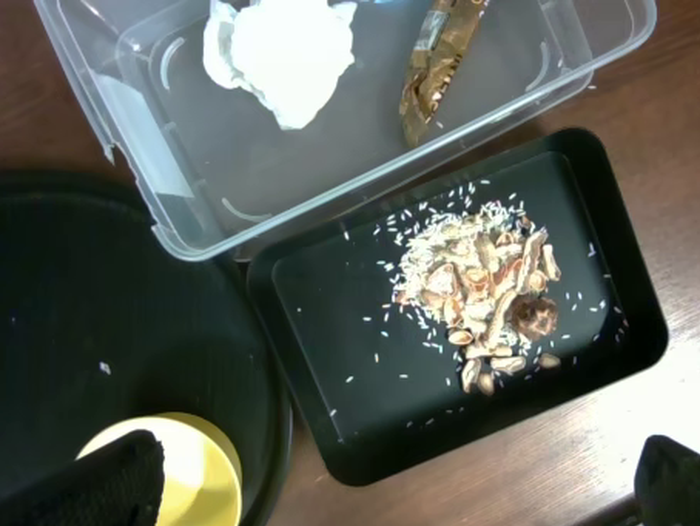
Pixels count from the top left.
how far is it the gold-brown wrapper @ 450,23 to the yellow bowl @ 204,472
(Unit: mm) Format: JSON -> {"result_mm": 383}
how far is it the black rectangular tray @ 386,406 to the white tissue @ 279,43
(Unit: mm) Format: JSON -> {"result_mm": 271}
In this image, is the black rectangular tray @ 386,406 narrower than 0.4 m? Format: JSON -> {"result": true}
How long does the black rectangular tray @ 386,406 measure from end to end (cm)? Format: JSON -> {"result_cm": 27.5}
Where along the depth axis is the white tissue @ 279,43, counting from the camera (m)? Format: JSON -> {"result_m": 0.312}
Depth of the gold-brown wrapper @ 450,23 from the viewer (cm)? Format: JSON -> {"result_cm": 35.3}
